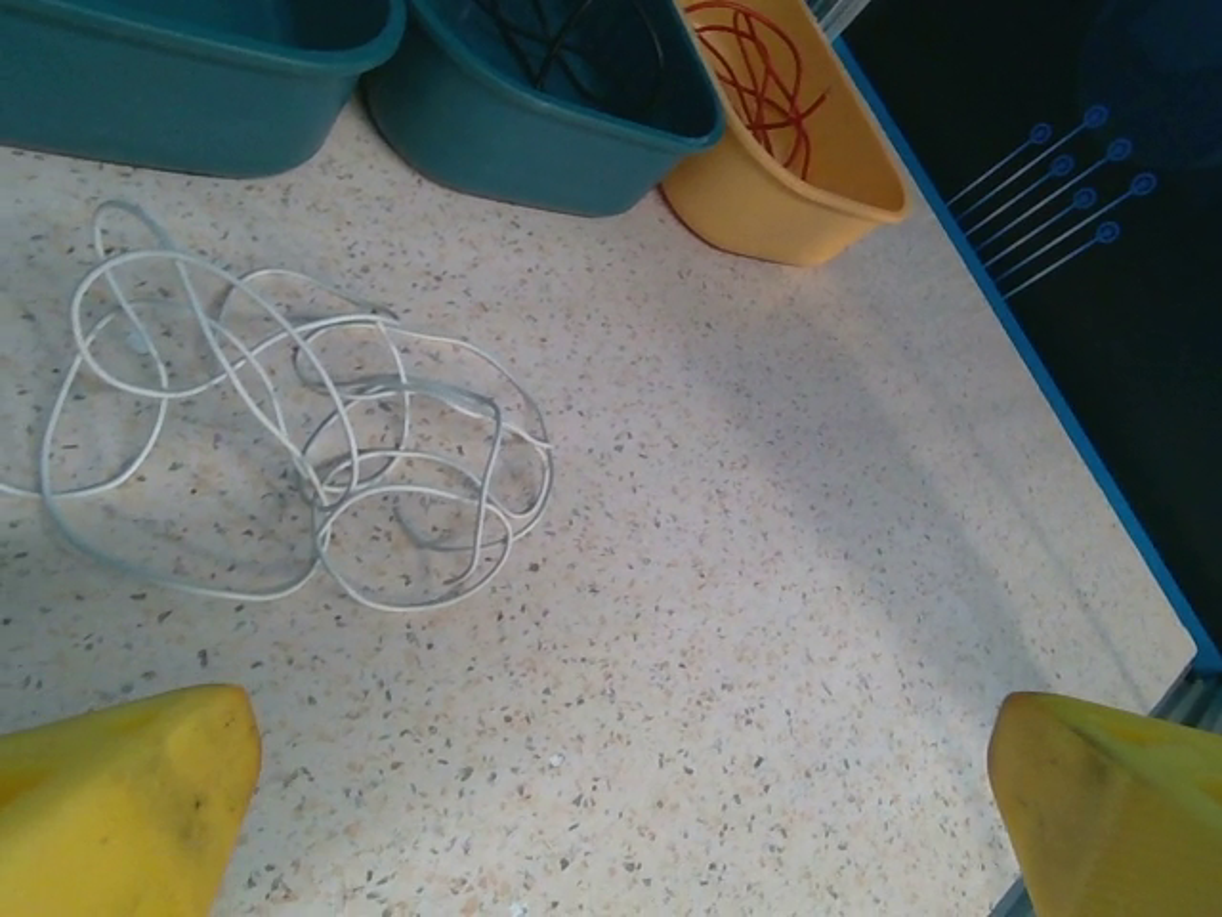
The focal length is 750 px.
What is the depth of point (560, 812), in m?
0.22
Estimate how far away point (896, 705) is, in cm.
33.0
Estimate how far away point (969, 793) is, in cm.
33.2
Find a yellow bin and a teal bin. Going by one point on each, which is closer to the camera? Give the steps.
Yellow bin: at (791, 205), depth ≈ 38.1 cm
Teal bin: at (579, 144), depth ≈ 29.7 cm
Depths: 29.7 < 38.1
Closer: teal bin
